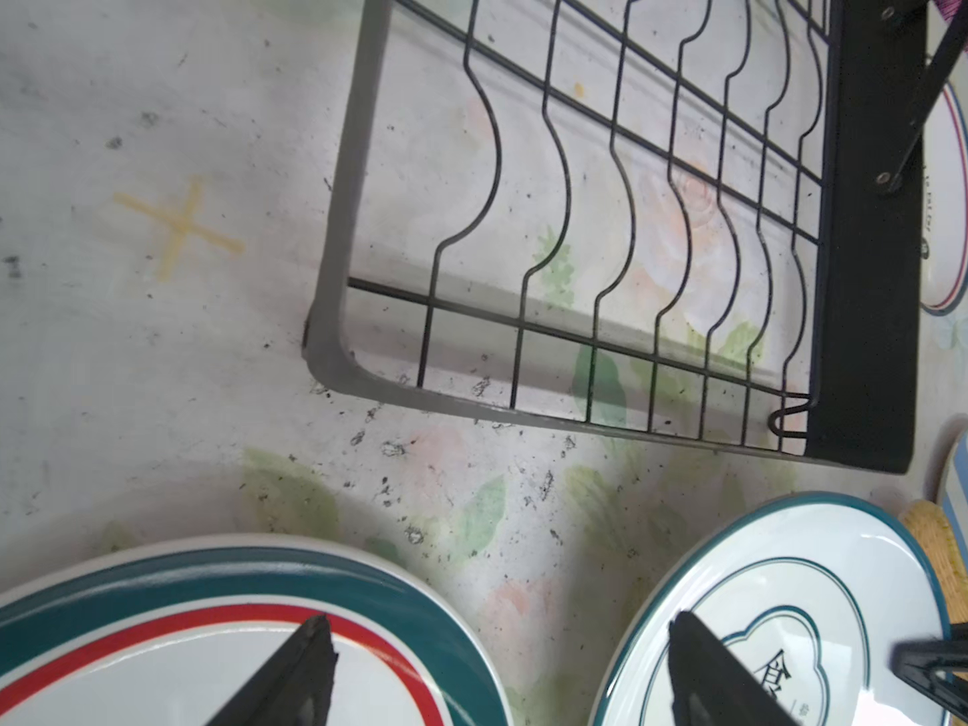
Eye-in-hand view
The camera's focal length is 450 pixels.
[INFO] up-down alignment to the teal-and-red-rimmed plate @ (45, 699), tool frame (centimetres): down 3.6
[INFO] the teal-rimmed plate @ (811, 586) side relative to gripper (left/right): right
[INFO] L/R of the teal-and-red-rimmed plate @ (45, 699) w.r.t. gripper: left
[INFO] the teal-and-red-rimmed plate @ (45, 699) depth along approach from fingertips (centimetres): 1.2
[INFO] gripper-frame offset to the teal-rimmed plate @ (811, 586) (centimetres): right 14.3 / down 8.2 / forward 8.3
